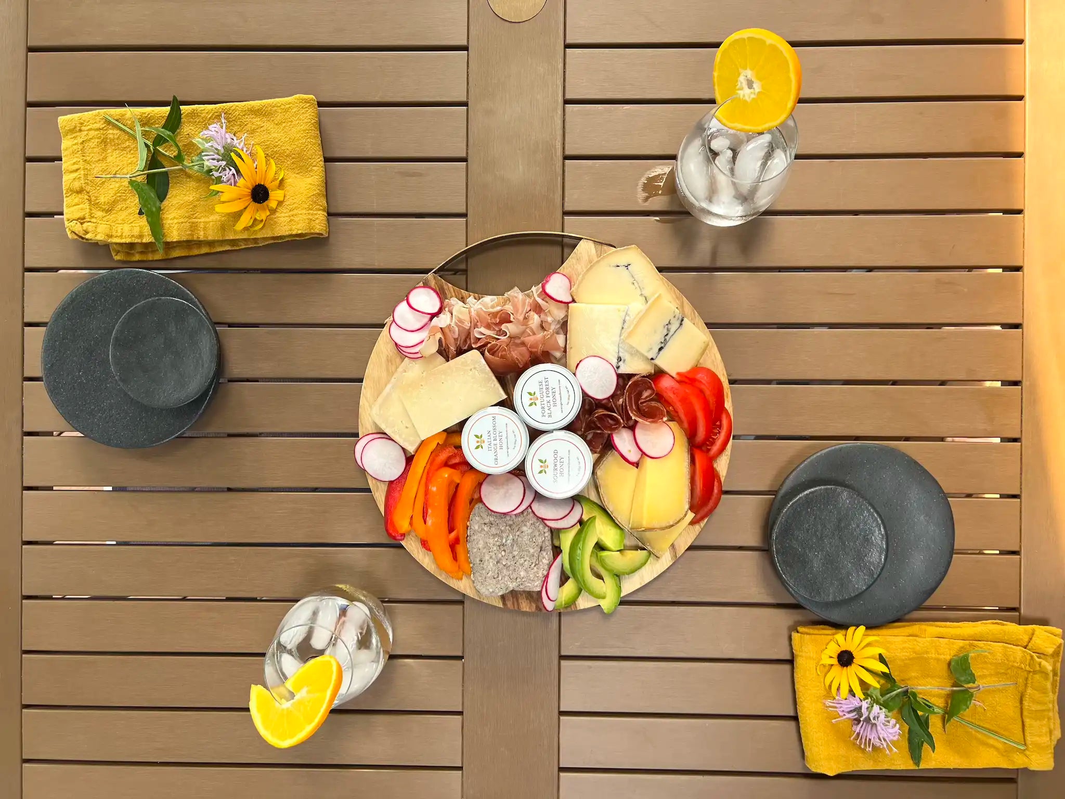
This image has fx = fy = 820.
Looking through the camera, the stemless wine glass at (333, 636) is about 70.7cm away.
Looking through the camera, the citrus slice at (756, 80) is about 65.3cm away.
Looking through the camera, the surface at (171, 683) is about 78.8cm away.
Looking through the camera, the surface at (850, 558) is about 72.2cm away.
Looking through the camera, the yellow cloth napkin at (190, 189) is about 75.9cm away.
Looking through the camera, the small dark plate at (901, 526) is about 73.2cm away.
